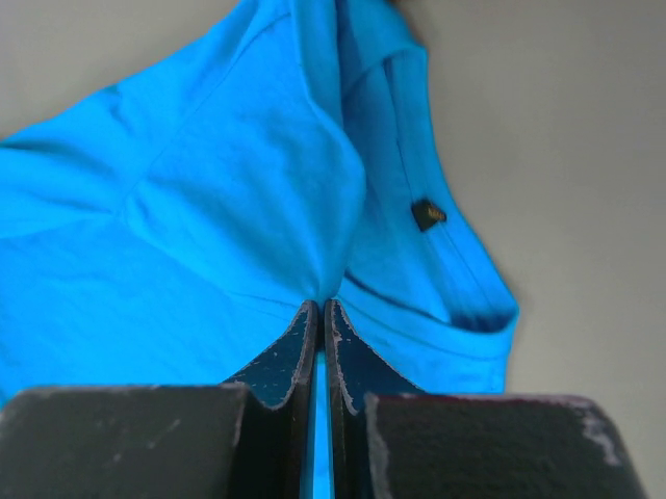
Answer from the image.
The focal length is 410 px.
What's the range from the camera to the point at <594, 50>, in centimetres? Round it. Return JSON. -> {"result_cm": 19}
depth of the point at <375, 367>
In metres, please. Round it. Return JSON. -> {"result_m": 0.09}
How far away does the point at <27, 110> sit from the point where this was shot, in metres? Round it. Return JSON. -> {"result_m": 0.33}
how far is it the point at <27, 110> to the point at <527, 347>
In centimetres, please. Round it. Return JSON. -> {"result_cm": 41}
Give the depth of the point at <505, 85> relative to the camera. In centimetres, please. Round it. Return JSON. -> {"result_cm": 21}
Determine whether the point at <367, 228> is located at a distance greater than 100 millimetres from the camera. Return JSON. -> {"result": true}
